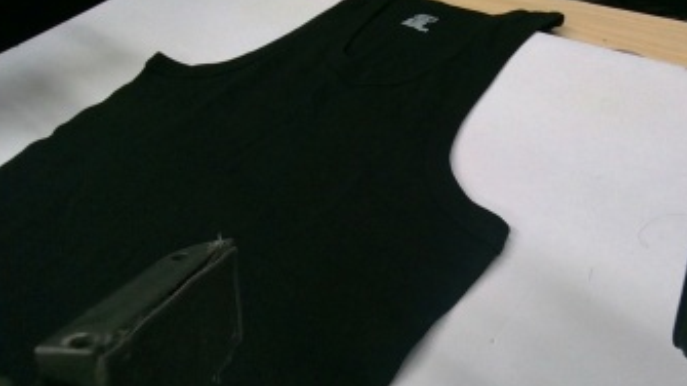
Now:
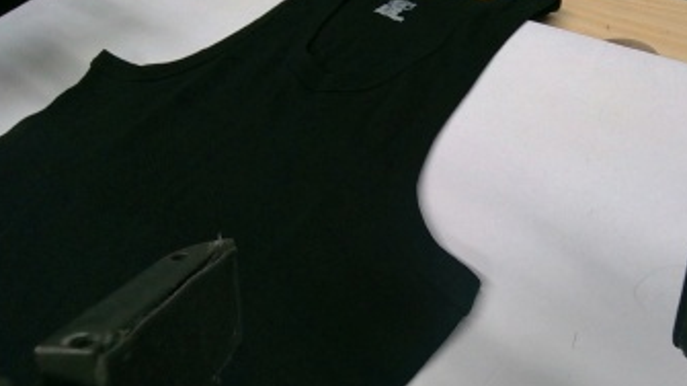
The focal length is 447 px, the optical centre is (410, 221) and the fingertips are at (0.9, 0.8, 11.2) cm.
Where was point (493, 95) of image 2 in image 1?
[510, 89]
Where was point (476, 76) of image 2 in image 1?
[495, 74]
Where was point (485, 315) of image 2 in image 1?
[514, 255]
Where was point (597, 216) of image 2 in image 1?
[604, 179]
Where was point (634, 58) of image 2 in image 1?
[629, 61]
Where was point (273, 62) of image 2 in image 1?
[314, 63]
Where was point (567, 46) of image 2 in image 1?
[571, 51]
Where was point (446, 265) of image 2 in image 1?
[478, 216]
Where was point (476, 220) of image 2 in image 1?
[502, 183]
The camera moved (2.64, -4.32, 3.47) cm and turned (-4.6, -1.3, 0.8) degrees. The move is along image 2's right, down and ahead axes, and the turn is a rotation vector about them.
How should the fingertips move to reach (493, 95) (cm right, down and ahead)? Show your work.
Same point in image 1: (510, 89)
Lens distortion: small
Corrected for the turn = (510, 89) rotated by (4.6, 1.3, -0.8) degrees = (521, 47)
Parallax in y = 47 - 95 = -48 px
Pixels from centre = 47 - 221 = -174 px
Depth = (focal length · move down - pixels from centre · move ahead) / parallax = (447 · (-4.32) - (-174) · 3.47) / (-48) = (-1931.04 - (-603.78)) / (-48) = -1327.26 / (-48) = 27.7 cm
Right of the camera = (x - centre x) · depth / focal length = (493 - 410) · 27.7 / 447 = 5.1 cm
Down from the camera = (y - centre y) · depth / focal length = (95 - 221) · 27.7 / 447 = -7.8 cm
Offset = (right, down, depth) - fingertips = (5.1, -7.8, 27.7) - (0.9, 0.8, 11.2) = (4.2, -8.6, 16.5) cm
Would closing now pinch that exact spot? no
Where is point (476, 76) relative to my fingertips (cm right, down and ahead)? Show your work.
Same point in image 1: (495, 74)
Lens distortion: small
Corrected for the turn = (495, 74) rotated by (4.6, 1.3, -0.8) degrees = (506, 31)
Parallax in y = 31 - 76 = -45 px
Pixels from centre = 31 - 221 = -190 px
Depth = (focal length · move down - pixels from centre · move ahead) / parallax = (447 · (-4.32) - (-190) · 3.47) / (-45) = (-1931.04 - (-659.3)) / (-45) = -1271.74 / (-45) = 28.3 cm
Right of the camera = (x - centre x) · depth / focal length = (476 - 410) · 28.3 / 447 = 4.2 cm
Down from the camera = (y - centre y) · depth / focal length = (76 - 221) · 28.3 / 447 = -9.2 cm
Offset = (right, down, depth) - fingertips = (4.2, -9.2, 28.3) - (0.9, 0.8, 11.2) = (3.3, -10.0, 17.1) cm
Would closing now pinch that exact spot? no
